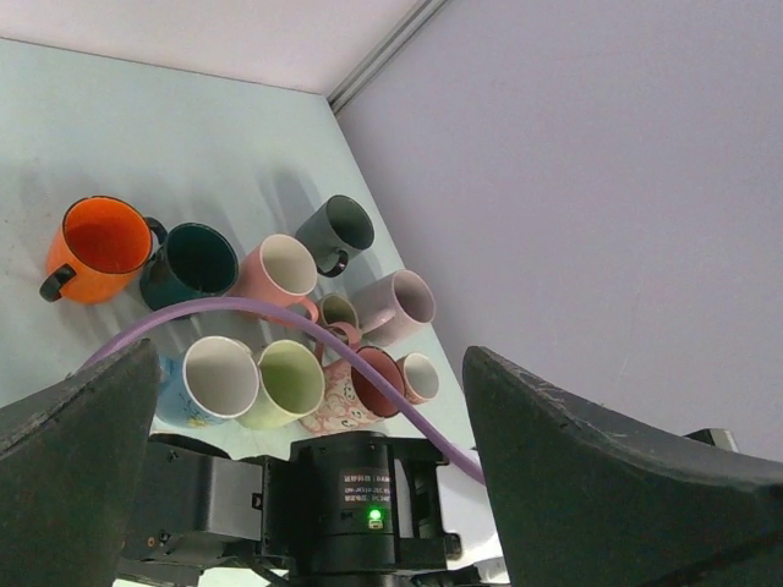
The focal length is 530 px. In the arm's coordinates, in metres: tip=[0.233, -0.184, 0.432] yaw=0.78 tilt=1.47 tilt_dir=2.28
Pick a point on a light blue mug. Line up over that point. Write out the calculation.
Light blue mug: at (213, 378)
Going straight down, the gripper lands at: (12, 535)
Offset right in the picture ≈ 0.141 m
Offset up in the picture ≈ 0.158 m
Picture right, in the arm's axes = (cos(yaw), sin(yaw)) = (cos(0.78), sin(0.78)) = (0.711, 0.703)
Picture up, in the arm's axes = (-sin(yaw), cos(yaw)) = (-0.703, 0.711)
Move = offset right · picture right + offset up · picture up = 0.141 · (0.711, 0.703) + 0.158 · (-0.703, 0.711) = (-0.011, 0.211) m
New position = tip + move = (0.233, -0.184) + (-0.011, 0.211) = (0.222, 0.027) m
Length of the move = √((-0.011)² + 0.211²) = 0.211 m
Lined up to begin with (within 0.02 m)? 0.211 ≥ 0.02, so no
